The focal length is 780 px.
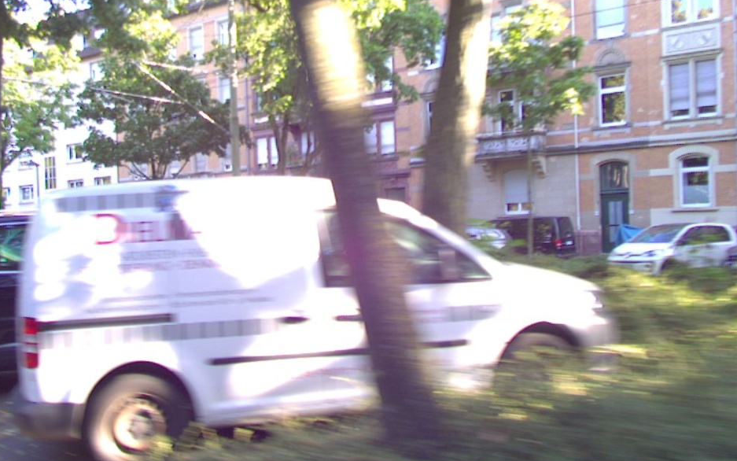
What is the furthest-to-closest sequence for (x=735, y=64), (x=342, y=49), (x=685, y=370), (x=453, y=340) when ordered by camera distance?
1. (x=735, y=64)
2. (x=685, y=370)
3. (x=453, y=340)
4. (x=342, y=49)

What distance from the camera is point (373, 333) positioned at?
16.4 ft

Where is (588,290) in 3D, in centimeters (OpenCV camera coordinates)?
(153, 41, 559)

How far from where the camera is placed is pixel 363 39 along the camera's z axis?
3304 millimetres

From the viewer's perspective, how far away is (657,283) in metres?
8.05

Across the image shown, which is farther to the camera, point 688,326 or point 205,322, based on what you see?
point 688,326

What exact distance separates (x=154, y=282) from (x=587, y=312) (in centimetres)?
294

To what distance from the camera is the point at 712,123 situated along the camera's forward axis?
32648 millimetres

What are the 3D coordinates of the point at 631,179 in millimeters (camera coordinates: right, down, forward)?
(12892, -2425, 39610)

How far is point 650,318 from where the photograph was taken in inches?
271

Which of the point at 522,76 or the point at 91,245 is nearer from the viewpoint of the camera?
the point at 91,245

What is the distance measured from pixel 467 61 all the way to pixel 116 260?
5.33 metres

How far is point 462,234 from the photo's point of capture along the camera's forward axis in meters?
5.42

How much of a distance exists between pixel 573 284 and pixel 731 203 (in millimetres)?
29832

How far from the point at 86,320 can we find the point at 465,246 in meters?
2.96

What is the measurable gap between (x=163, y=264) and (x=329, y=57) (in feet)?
6.90

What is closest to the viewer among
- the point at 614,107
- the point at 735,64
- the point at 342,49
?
the point at 342,49

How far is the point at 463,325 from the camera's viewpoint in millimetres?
5204

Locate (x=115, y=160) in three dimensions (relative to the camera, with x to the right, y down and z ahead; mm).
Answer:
(-10794, -2866, 32765)

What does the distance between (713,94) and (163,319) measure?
107ft

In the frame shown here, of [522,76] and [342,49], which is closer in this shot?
[342,49]

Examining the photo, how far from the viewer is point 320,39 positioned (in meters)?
3.17

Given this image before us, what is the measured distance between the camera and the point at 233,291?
4.79 metres
